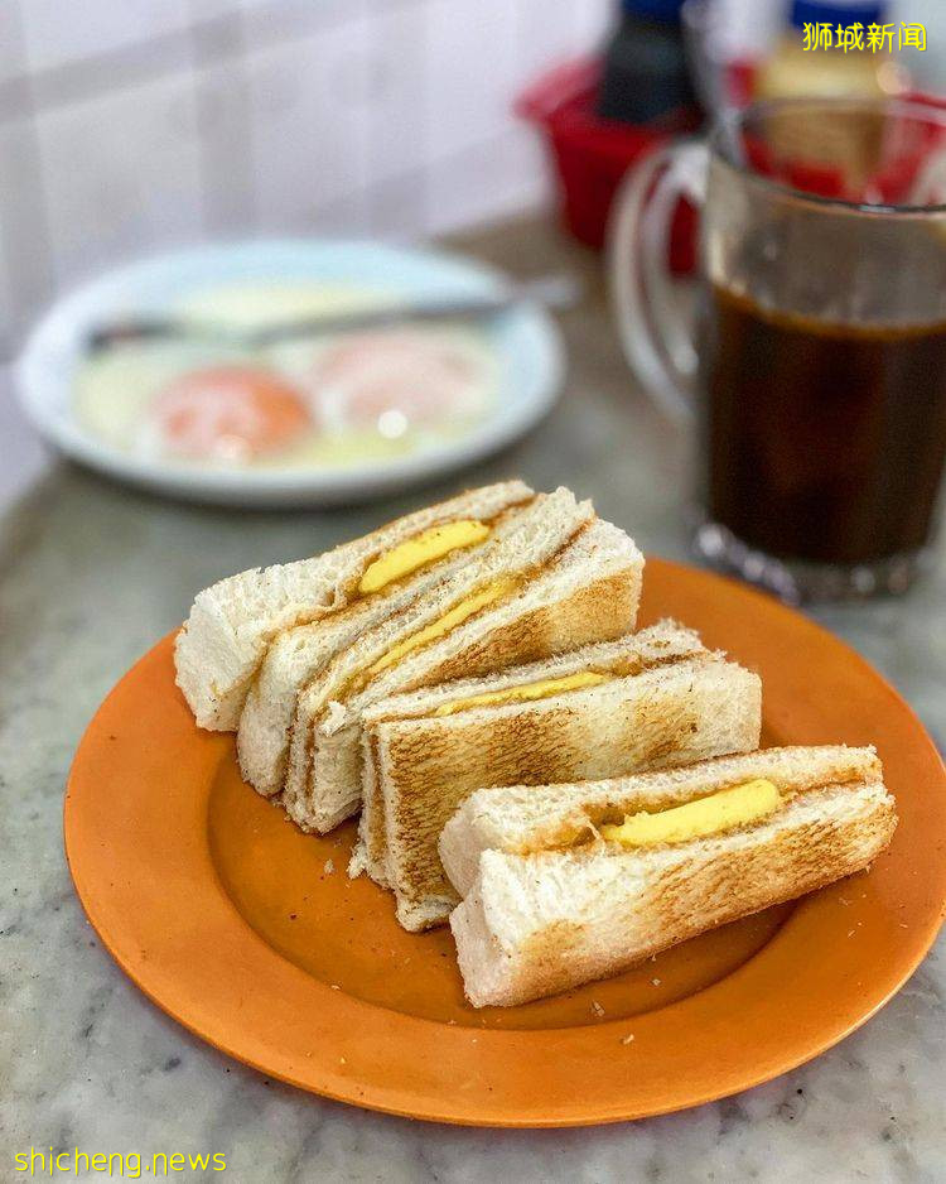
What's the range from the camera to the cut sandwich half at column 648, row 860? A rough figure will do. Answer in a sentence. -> The distance from the camera to the cut sandwich half at column 648, row 860 is 47 cm.
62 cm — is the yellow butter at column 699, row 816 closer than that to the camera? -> Yes.
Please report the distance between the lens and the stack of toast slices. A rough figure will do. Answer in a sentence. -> In camera coordinates, the stack of toast slices has a depth of 49 cm.
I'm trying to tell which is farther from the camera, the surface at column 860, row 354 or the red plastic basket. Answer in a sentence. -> Between the red plastic basket and the surface at column 860, row 354, the one that lies farther from the camera is the red plastic basket.
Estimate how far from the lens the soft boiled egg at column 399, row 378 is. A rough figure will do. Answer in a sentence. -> The z-distance from the camera to the soft boiled egg at column 399, row 378 is 70 cm.
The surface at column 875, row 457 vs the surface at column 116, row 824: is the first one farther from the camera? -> Yes.
